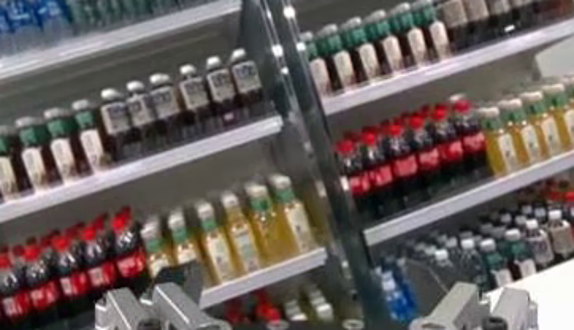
The distance from the camera to the shelves at x=264, y=278 is 1.31 metres.
From the lens, point x=165, y=5 is about 1.36 metres away.
The estimated depth of point x=22, y=270 from the camera is 1.25 metres.
The direct distance between the shelves at x=264, y=278 and point x=164, y=176 works out to 0.48 metres.
distance from point x=15, y=248 to point x=443, y=234 is roughly 1.22 metres
Going straight from point x=571, y=115 to point x=165, y=5 covers 1.17 metres.
Checking point x=164, y=176 against point x=224, y=297, the one with less depth is point x=224, y=297.
Of point x=443, y=234 and point x=15, y=248, the lower depth value goes to point x=15, y=248.
